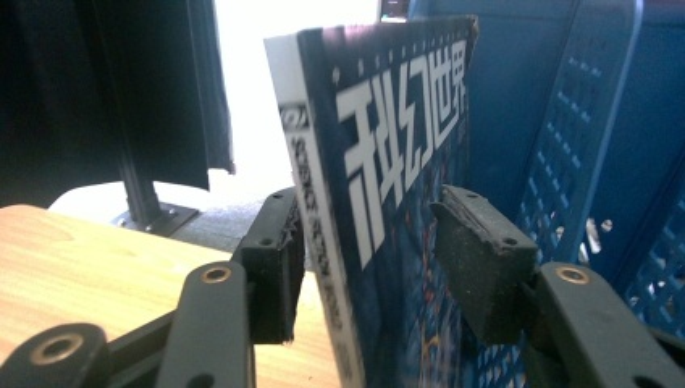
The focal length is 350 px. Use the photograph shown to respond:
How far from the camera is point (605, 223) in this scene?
246 millimetres

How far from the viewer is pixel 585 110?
0.154m

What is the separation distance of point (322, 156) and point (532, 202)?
190 millimetres

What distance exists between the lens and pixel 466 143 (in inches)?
8.87

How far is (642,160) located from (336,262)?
244 mm

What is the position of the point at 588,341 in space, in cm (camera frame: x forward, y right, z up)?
(5.2, 3.7, -2.2)

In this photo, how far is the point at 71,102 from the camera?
119.8 cm

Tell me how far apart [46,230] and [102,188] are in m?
1.139

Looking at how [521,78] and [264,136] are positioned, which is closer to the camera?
[521,78]

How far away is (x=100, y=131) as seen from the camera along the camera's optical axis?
1.291m

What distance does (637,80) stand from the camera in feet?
0.669

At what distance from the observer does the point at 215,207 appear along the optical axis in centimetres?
156.4

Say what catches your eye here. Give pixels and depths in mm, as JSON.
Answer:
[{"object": "magazine", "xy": [388, 201], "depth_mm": 97}]

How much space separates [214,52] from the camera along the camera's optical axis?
1540 millimetres

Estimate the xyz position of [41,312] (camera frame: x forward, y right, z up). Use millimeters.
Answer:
(320, -276, -109)

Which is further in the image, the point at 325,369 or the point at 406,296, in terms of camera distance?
the point at 325,369

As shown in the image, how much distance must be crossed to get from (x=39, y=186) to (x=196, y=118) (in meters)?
0.570

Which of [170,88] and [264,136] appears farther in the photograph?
[264,136]
